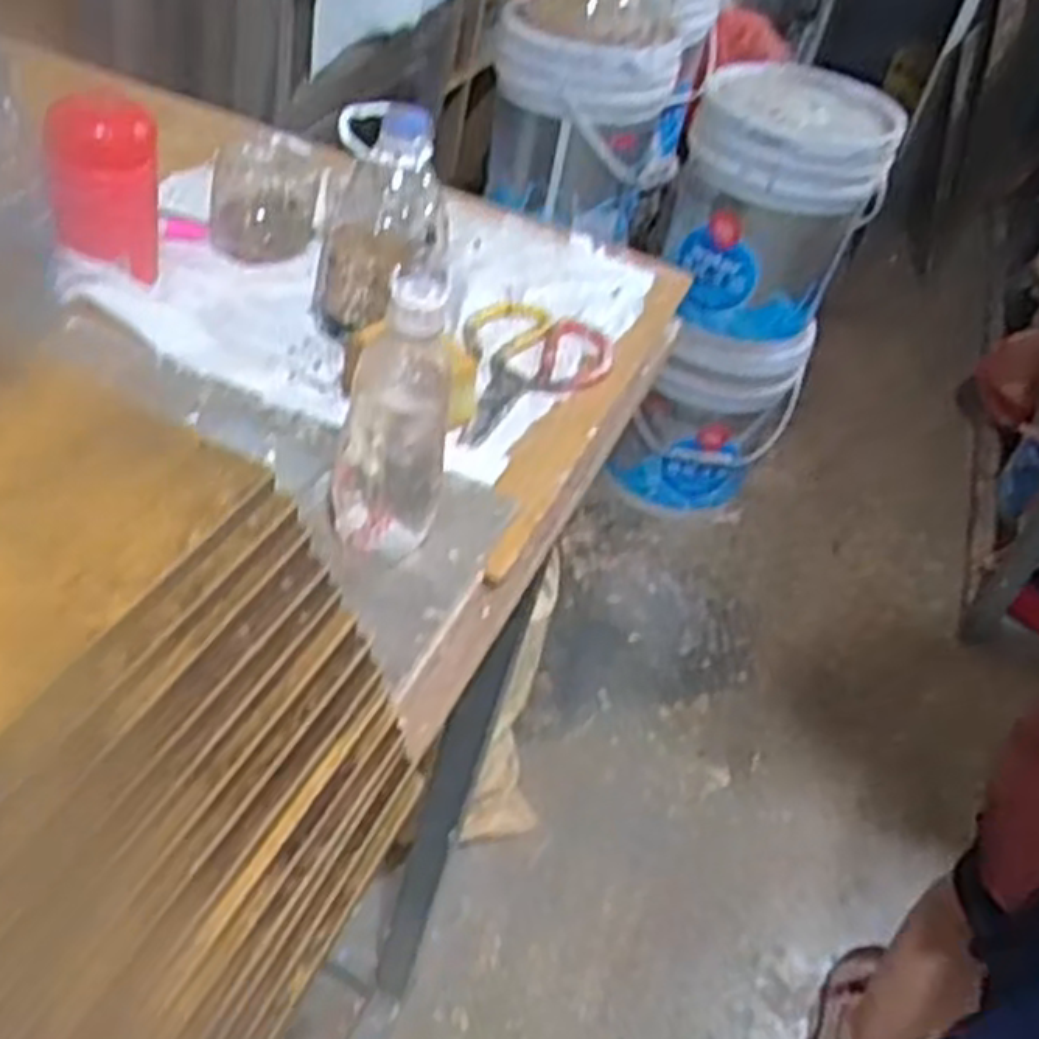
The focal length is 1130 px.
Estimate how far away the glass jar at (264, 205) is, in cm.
95.9
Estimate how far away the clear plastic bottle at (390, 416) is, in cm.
63.3
